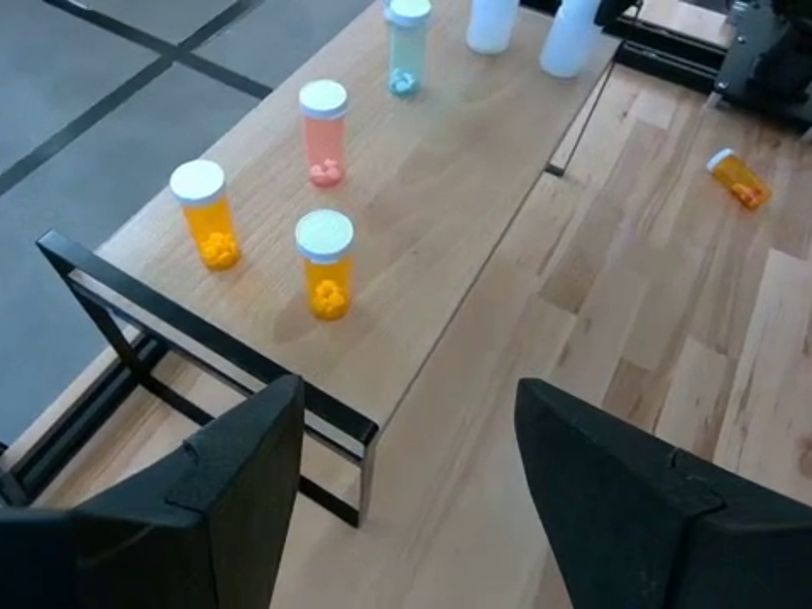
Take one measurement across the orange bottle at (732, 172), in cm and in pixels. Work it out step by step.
True span: about 6.4 cm
Opposite edges: (715, 155), (762, 202)
Span in the image = sqrt((762 - 715)^2 + (202 - 155)^2) = 66 px
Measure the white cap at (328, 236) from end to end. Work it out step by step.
True span: about 2.5 cm
Opposite edges: (296, 236), (352, 236)
Span in the image = 352 - 296 = 56 px
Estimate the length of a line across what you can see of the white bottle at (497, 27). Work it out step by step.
True span: about 3.3 cm
Opposite edges: (469, 27), (513, 27)
Span in the image = 513 - 469 = 44 px
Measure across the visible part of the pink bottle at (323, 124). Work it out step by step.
True span: about 6.5 cm
Opposite edges: (323, 80), (323, 186)
Span in the image = 186 - 80 = 106 px
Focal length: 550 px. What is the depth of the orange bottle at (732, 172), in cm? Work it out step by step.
Depth = focal length * true span / span in the image = 550 * 6.4 / 66 = 53.3 cm
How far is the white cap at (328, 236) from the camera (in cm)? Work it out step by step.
Depth = focal length * true span / span in the image = 550 * 2.5 / 56 = 24.6 cm
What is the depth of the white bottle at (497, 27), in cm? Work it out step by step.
Depth = focal length * true span / span in the image = 550 * 3.3 / 44 = 41.2 cm
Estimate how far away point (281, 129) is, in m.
0.376
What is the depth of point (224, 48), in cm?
204.0
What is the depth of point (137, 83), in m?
1.919
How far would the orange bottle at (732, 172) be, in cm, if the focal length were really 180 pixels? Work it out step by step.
Depth = focal length * true span / span in the image = 180 * 6.4 / 66 = 17.5 cm
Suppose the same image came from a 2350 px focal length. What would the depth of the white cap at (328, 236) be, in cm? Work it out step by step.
Depth = focal length * true span / span in the image = 2350 * 2.5 / 56 = 104.9 cm
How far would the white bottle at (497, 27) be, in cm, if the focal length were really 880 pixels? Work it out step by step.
Depth = focal length * true span / span in the image = 880 * 3.3 / 44 = 66.0 cm
